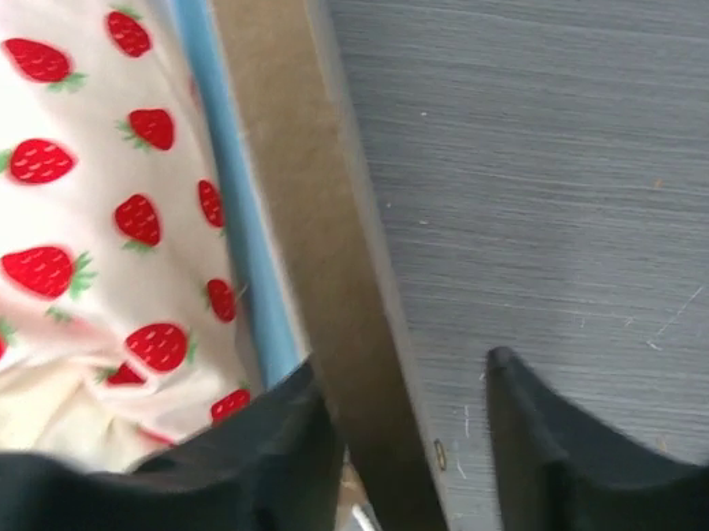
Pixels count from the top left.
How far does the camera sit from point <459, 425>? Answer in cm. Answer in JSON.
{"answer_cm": 30.9}

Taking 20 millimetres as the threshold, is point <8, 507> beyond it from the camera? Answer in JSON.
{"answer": true}

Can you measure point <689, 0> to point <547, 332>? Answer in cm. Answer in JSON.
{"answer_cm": 21.9}

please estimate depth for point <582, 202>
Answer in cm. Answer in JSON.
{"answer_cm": 32.2}

